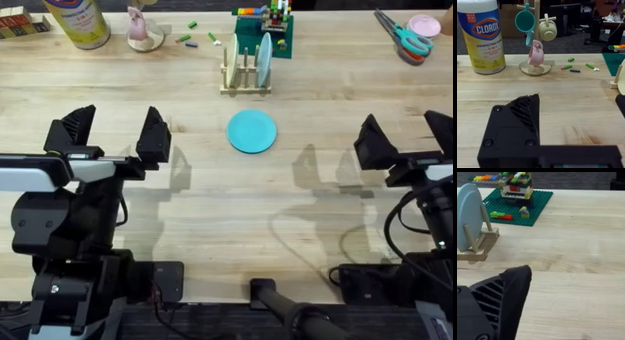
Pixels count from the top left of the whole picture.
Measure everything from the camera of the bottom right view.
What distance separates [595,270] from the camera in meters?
0.395

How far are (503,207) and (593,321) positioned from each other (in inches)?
14.57

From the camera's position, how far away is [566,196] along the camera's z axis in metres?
0.609

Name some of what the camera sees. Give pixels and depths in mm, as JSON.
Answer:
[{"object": "upright blue plate", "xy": [467, 216], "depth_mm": 417}]

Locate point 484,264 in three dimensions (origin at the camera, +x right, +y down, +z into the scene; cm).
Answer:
(-9.6, 1.5, 44.5)

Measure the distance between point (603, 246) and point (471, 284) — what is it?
23.9 centimetres

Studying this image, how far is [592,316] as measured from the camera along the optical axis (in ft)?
1.079

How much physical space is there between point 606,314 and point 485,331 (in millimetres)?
243

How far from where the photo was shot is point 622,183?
1.359m

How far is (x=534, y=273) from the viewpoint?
41.0 centimetres

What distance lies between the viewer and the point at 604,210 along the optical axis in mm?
540

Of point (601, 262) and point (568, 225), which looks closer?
point (601, 262)

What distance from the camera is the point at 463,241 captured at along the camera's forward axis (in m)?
0.426

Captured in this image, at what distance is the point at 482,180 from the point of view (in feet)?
1.834

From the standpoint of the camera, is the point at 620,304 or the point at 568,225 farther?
the point at 568,225

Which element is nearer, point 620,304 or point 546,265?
point 620,304

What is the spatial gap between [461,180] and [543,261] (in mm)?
2787

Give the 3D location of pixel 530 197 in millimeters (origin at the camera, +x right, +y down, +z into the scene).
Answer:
(-23, -135, 560)
